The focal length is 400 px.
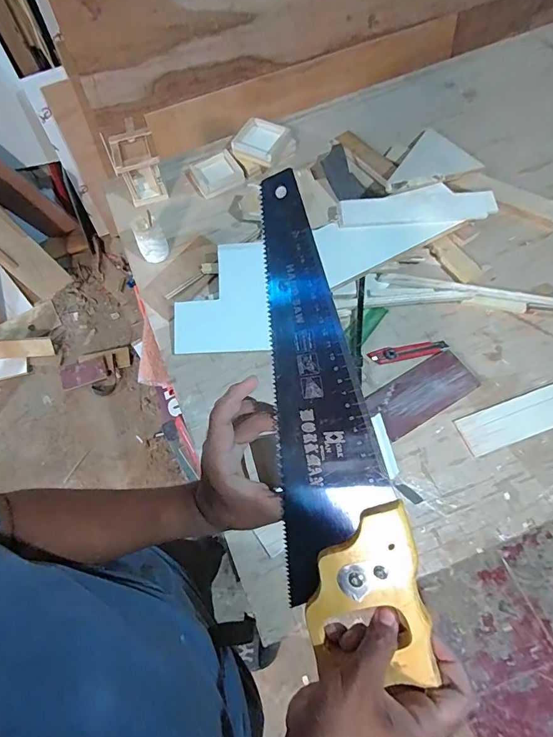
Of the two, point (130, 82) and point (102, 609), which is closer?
point (102, 609)

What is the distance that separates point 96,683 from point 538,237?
1122mm

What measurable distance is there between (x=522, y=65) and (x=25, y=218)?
6.380 ft

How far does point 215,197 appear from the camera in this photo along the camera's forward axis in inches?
39.55

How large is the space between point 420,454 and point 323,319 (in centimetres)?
53.8

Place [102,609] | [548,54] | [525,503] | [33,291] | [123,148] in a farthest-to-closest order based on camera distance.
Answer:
[33,291] > [548,54] > [123,148] > [525,503] > [102,609]

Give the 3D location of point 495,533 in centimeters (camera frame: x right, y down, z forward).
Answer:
(36.1, 27.8, 71.6)

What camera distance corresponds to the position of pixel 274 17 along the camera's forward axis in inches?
52.16

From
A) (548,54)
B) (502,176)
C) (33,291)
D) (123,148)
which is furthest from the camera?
(33,291)

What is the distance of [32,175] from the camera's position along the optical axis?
1.741 meters

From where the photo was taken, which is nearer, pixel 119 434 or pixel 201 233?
pixel 201 233

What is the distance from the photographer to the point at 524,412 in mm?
795

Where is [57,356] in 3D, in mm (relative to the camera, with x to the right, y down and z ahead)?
(-960, -54, 1635)

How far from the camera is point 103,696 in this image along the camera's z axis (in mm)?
234

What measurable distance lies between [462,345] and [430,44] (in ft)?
4.647

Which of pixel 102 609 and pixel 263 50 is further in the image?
pixel 263 50

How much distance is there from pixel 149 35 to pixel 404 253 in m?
1.113

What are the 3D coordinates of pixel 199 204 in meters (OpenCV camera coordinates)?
(-0.202, -0.416, 1.002)

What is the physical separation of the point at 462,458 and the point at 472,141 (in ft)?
2.700

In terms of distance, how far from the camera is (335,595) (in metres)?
0.316

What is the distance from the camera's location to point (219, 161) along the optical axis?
104.3 centimetres

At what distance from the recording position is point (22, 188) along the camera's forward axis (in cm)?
169.3

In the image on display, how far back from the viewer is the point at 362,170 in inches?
40.74
